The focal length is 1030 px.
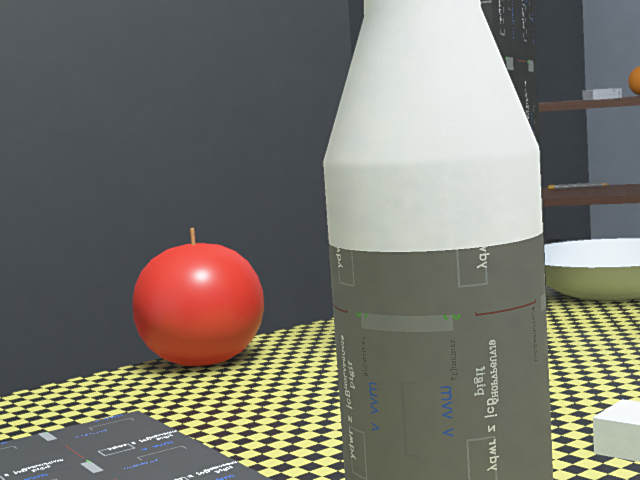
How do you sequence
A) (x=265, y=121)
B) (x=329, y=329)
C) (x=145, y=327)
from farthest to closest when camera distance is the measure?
(x=265, y=121) → (x=329, y=329) → (x=145, y=327)

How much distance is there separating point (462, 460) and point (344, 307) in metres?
0.051

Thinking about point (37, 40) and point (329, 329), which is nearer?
point (329, 329)

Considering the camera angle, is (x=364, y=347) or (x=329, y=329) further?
(x=329, y=329)

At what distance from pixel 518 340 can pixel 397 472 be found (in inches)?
1.88

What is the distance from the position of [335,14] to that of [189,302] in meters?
0.632

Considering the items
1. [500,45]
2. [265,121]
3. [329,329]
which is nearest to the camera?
[500,45]

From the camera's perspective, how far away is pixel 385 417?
273mm

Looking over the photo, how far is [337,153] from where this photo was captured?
275 millimetres

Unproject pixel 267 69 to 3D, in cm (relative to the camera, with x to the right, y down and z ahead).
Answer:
(-5.6, -18.3, 109.8)

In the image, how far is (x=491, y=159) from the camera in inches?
10.28

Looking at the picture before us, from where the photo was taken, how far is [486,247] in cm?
26.3

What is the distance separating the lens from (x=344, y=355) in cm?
28.4

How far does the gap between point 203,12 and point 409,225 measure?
2.714 ft

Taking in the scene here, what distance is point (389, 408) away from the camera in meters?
0.272

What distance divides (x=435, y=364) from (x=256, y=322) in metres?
0.367

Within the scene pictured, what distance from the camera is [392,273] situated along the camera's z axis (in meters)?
0.265

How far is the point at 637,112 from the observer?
462.3 cm

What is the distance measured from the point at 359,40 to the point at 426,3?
22mm

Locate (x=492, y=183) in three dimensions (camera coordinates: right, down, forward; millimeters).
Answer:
(44, -14, 262)

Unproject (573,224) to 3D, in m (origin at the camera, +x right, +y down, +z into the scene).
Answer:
(1.223, -0.075, 4.950)

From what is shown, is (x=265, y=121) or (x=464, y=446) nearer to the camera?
(x=464, y=446)

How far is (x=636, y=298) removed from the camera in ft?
2.438
